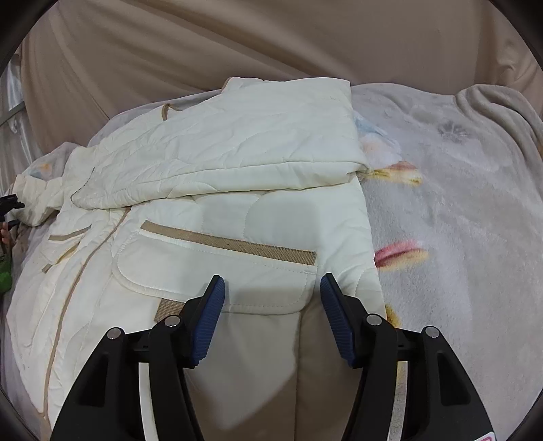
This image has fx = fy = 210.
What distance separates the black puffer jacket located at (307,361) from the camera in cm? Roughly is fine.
not in this picture

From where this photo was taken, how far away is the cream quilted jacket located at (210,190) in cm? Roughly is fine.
16

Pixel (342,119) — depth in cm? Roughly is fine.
17

